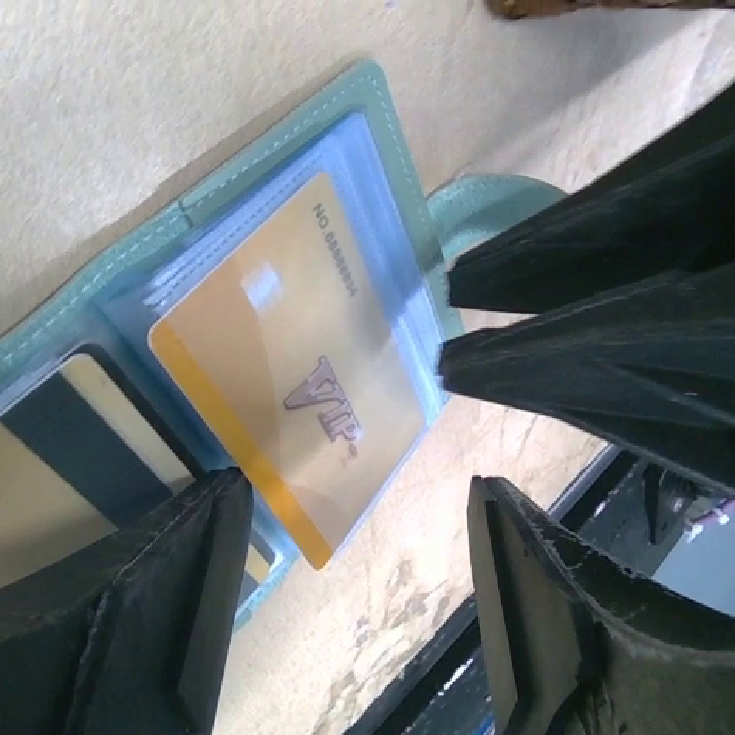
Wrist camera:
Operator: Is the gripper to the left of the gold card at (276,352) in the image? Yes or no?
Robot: no
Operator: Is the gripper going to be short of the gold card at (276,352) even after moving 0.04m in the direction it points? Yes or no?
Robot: no
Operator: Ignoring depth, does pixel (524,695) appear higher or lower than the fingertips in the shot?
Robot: lower
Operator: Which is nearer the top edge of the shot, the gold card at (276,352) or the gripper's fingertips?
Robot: the gold card at (276,352)
